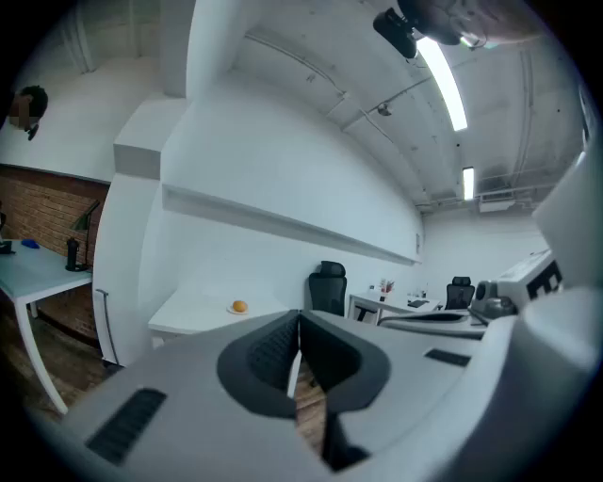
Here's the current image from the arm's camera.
1. Given the food and the spot at <399, 274>, return the one closer to the camera.
The food.
2. What's the depth to the spot at <301, 252>?
1.44 metres.
3. Could you estimate how far the spot at <362, 144> is from the camera?
1.99 metres.
